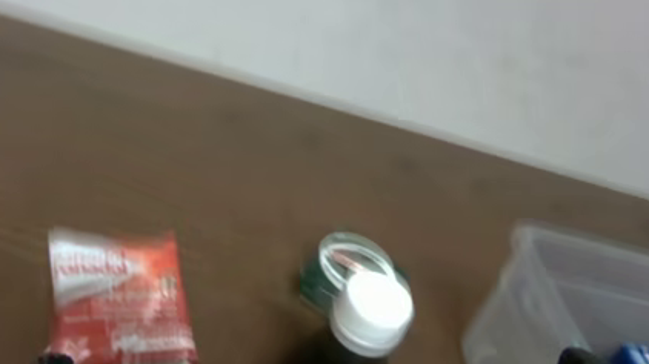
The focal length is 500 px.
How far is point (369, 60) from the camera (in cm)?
58.3
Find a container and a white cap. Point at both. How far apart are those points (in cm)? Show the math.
Container: at (588, 294), depth ≈ 32.1 cm
White cap: at (372, 304), depth ≈ 19.8 cm
Difference across the image ≈ 15.8 cm
Depth difference = 32.1 - 19.8 = 12.3 cm
Straight-line distance = √(difference across the image² + depth difference²) = √(15.8² + 12.3²) = 20.0 cm
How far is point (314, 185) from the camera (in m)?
0.468
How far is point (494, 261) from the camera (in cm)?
45.3
